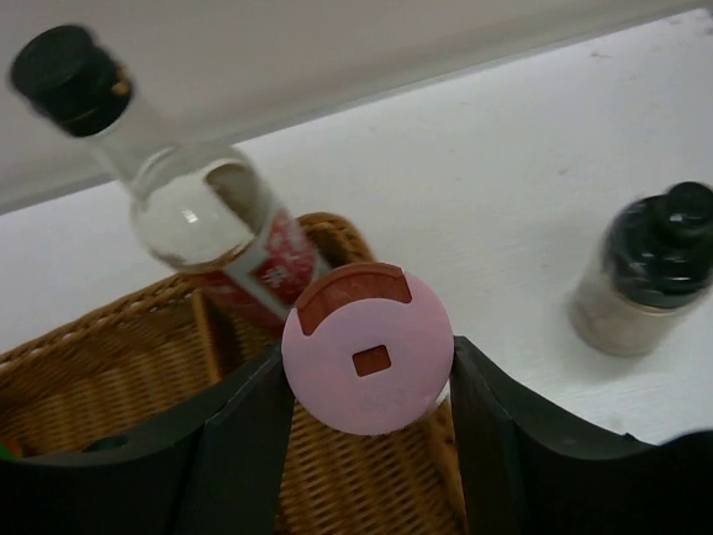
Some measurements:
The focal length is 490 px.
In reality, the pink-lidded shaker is 4.7 centimeters wide.
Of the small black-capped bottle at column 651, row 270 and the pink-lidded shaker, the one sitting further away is the small black-capped bottle.
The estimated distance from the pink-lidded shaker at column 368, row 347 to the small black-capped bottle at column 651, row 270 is 17.2 centimeters.
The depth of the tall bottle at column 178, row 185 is 20.2 centimeters.
